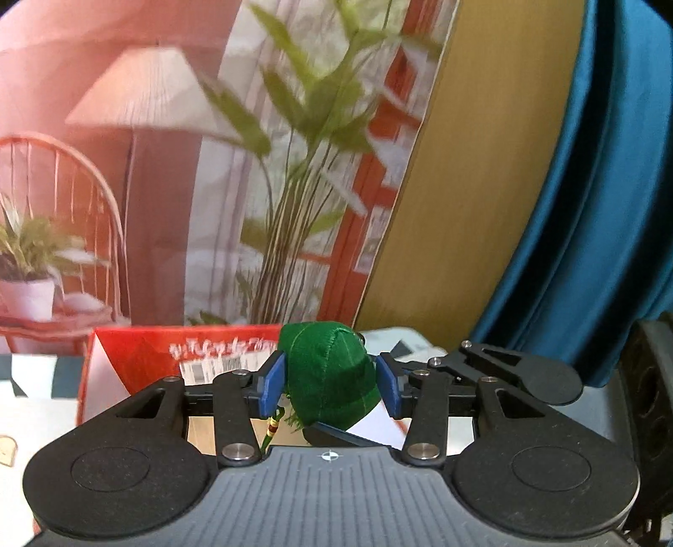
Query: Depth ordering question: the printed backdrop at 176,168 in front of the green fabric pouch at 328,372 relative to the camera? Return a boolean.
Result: False
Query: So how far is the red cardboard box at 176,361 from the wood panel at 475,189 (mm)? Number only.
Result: 618
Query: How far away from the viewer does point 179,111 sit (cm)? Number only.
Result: 38
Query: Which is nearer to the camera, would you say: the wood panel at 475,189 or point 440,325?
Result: wood panel at 475,189
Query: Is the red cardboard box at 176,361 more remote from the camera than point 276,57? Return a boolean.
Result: False
